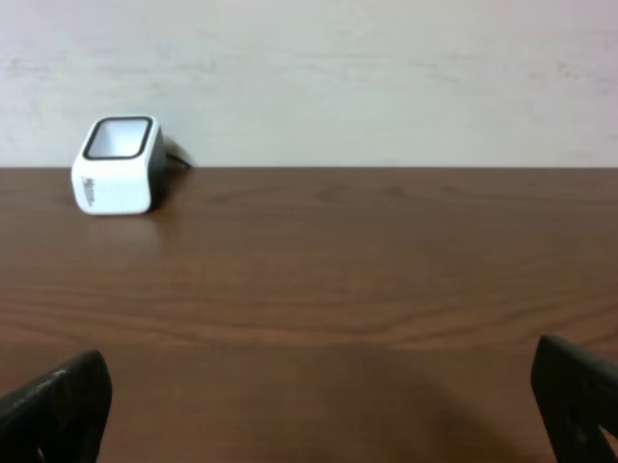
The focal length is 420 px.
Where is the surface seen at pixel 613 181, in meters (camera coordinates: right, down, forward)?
(0.410, -0.067, 0.555)

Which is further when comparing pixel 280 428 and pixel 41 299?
pixel 41 299

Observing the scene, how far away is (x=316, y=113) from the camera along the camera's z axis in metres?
0.57

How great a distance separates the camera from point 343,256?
41.7 cm

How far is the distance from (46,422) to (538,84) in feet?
2.06

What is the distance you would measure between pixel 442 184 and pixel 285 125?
227mm

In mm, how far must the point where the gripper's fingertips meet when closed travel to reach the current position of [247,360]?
226

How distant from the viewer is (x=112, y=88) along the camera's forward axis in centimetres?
55.4

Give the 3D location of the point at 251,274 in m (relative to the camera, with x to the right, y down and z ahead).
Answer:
(-0.054, 0.041, 0.396)

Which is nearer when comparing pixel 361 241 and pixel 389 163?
pixel 361 241

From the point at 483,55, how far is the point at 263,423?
1.642 ft

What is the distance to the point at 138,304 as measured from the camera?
0.36 m

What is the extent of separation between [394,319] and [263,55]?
373mm

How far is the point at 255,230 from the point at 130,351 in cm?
18.8

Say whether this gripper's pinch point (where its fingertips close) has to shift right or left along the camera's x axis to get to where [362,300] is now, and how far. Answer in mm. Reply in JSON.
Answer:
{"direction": "right", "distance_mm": 46}

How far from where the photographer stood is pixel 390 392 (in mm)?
281

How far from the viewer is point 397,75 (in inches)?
21.25

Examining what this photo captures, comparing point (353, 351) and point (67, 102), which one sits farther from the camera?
point (67, 102)

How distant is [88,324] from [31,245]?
0.16 metres

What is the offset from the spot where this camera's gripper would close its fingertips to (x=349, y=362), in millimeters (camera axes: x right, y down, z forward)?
(29, 61, 209)

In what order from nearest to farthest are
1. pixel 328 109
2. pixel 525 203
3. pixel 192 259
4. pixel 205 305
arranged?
1. pixel 205 305
2. pixel 192 259
3. pixel 525 203
4. pixel 328 109

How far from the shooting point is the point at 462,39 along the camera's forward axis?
51.6 centimetres

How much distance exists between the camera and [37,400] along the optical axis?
7.2 cm

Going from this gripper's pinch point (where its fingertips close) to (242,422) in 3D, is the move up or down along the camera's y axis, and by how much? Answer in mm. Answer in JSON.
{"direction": "down", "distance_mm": 87}

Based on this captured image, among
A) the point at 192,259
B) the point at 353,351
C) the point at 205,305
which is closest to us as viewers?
the point at 353,351

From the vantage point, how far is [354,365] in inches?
11.83

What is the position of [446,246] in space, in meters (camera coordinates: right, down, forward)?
(0.140, 0.015, 0.426)
